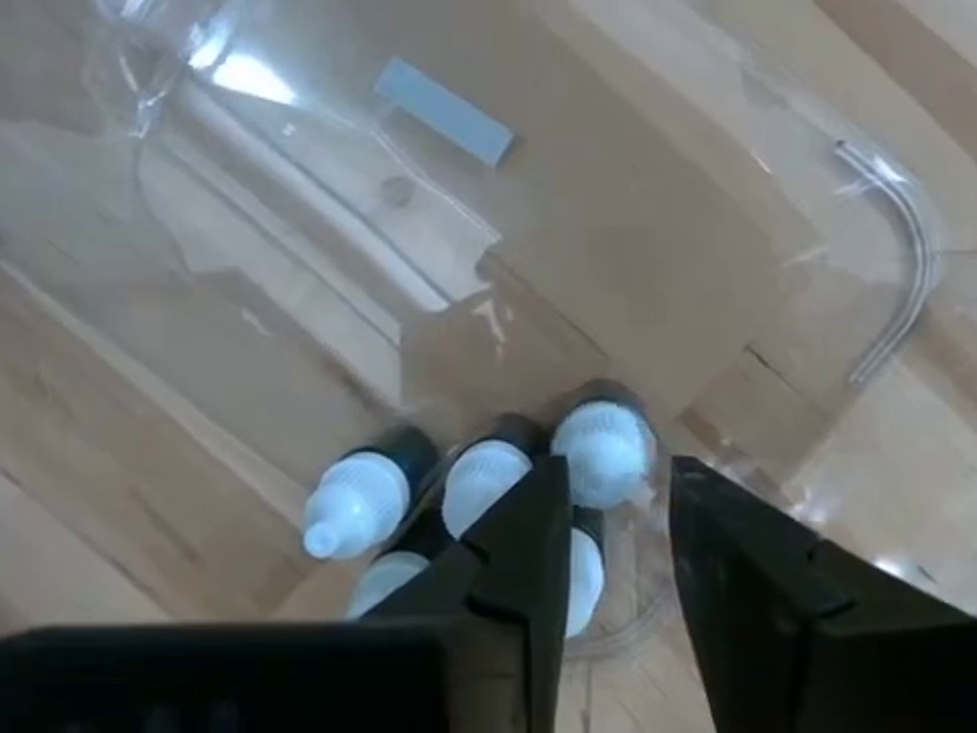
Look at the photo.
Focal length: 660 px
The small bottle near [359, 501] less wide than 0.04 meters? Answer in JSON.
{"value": true}
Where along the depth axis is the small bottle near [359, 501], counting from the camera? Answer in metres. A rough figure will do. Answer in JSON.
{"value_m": 0.13}
